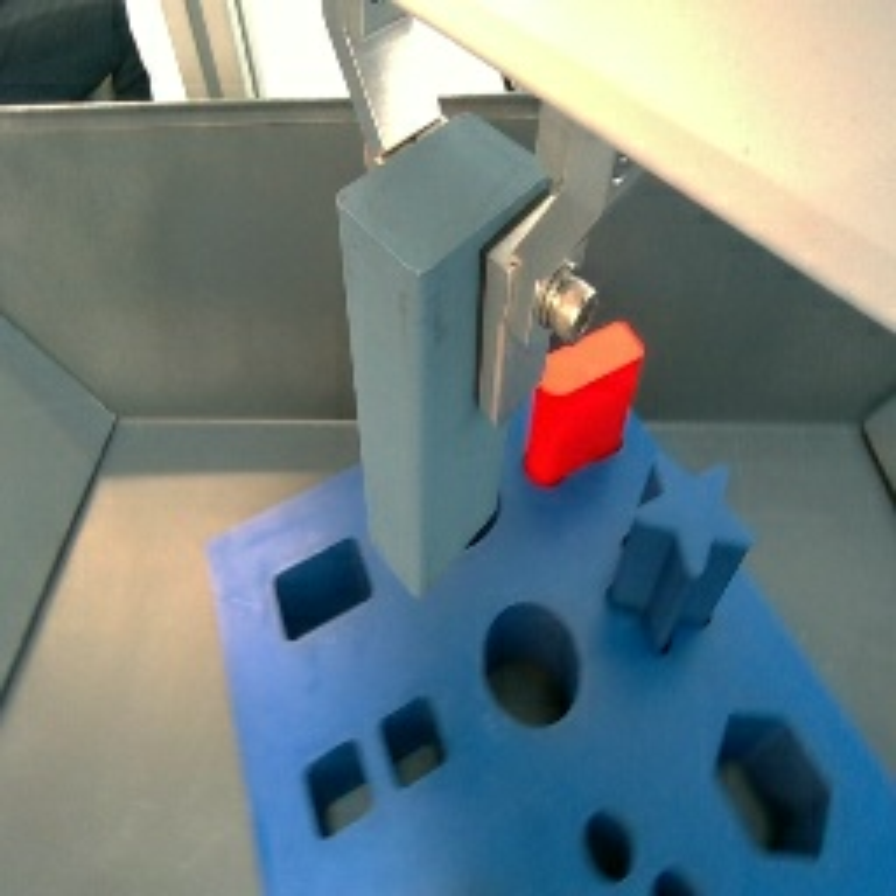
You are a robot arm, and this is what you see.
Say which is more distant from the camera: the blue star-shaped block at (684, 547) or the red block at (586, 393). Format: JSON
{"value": "red block"}
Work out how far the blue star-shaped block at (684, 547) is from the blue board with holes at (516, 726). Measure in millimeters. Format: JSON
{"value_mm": 86}
